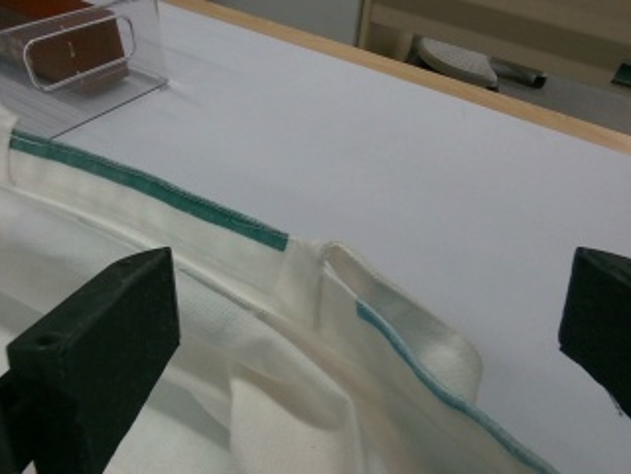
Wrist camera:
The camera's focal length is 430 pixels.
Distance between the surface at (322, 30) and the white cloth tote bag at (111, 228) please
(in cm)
145.9cm
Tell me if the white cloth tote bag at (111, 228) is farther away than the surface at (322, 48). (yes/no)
No
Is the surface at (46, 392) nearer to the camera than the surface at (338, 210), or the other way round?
The surface at (46, 392)
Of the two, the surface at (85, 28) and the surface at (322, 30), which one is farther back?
The surface at (322, 30)
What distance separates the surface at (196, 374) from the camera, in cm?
17.6cm
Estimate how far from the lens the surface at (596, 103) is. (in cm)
179.5cm
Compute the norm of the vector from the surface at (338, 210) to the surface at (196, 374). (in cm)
14.3cm
